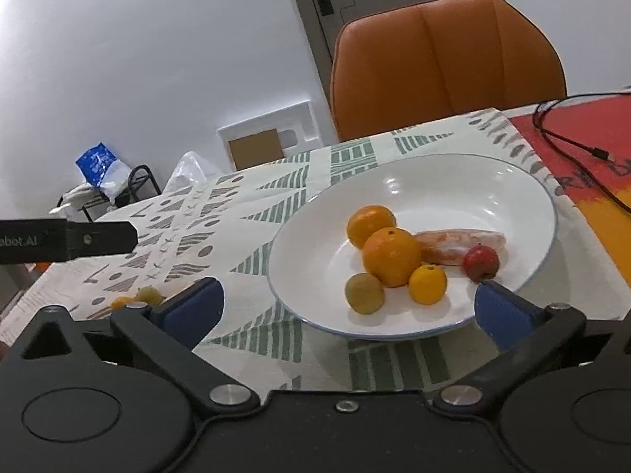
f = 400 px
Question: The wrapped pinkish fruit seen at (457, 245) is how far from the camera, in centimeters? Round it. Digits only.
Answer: 26

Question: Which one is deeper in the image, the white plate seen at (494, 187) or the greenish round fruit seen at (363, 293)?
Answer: white plate

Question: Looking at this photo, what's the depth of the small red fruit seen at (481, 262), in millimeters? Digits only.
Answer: 234

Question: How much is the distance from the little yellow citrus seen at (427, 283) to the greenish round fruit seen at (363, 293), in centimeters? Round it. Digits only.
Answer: 4

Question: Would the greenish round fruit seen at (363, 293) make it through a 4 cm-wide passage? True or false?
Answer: True

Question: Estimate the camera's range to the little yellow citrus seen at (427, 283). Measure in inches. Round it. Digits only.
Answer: 9

